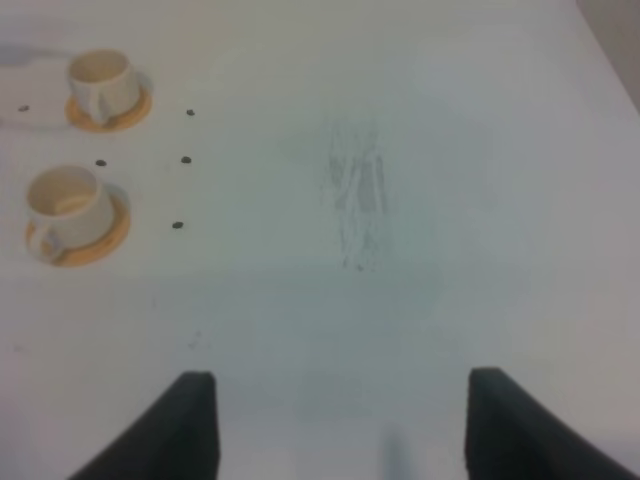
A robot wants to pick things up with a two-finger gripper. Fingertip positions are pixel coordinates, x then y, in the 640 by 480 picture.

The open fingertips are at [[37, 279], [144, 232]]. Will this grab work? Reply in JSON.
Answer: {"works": false, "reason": "slips"}

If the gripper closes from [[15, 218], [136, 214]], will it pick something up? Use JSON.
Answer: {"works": true}

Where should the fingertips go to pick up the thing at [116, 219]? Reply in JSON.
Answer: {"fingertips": [[22, 238], [125, 198]]}

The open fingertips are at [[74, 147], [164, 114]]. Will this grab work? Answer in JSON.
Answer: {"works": false, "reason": "misses"}

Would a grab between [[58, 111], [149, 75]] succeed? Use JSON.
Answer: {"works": true}

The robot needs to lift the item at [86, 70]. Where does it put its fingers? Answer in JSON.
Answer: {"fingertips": [[62, 105], [151, 84]]}

